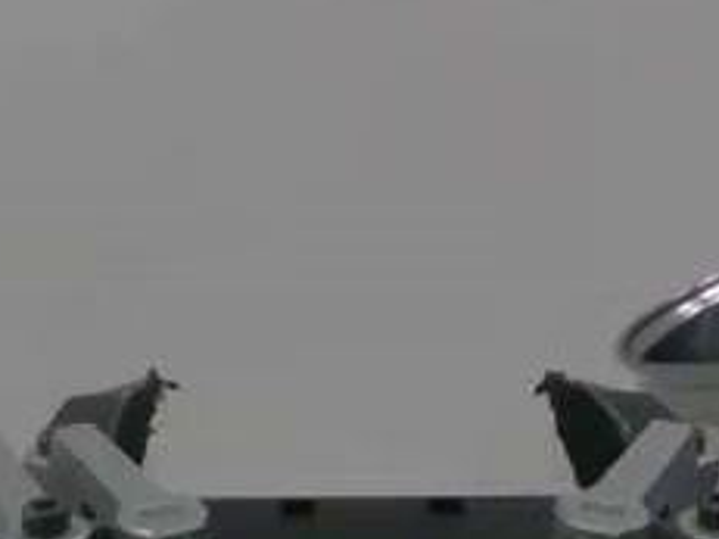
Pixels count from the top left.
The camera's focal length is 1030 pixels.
Pixel [178, 387] has a depth from the camera of 56.5 centimetres.
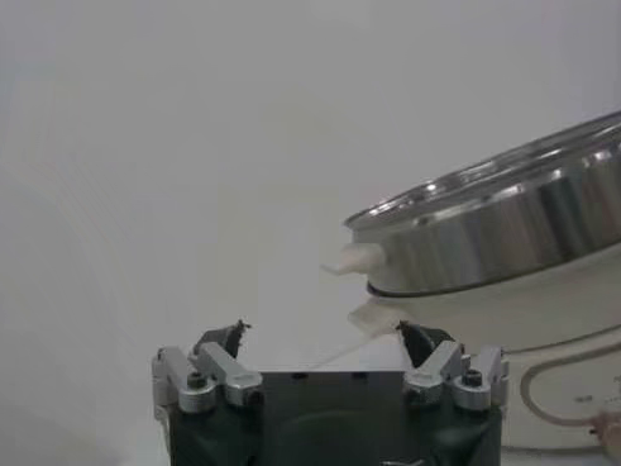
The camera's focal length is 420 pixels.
Pixel [581, 201] has a depth from the camera of 25.6 centimetres.
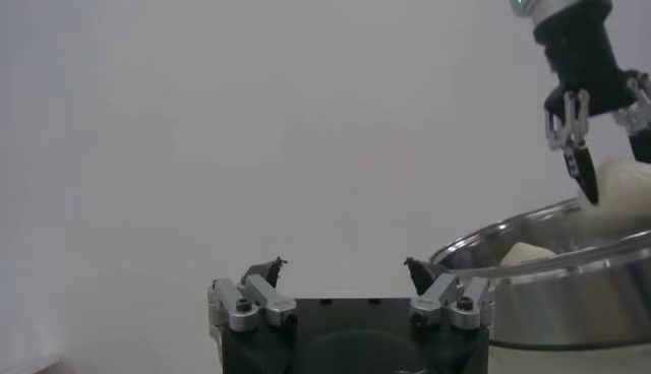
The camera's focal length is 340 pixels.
Pixel [524, 279] has a depth from the camera of 25.6 centimetres.
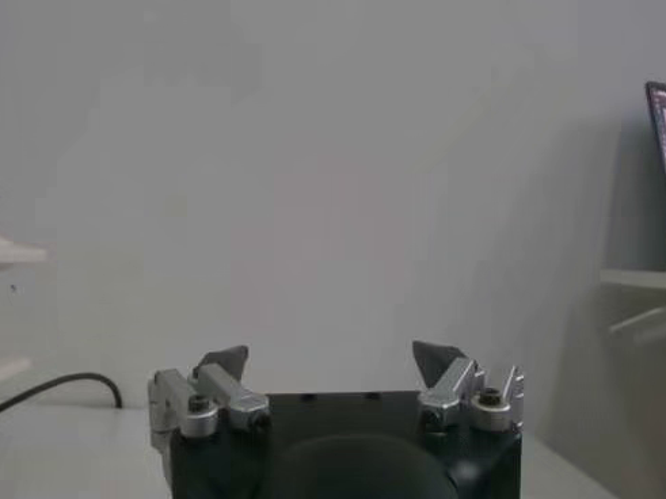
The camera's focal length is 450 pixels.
Pixel [639, 281] has a depth from the camera of 53.1 centimetres.
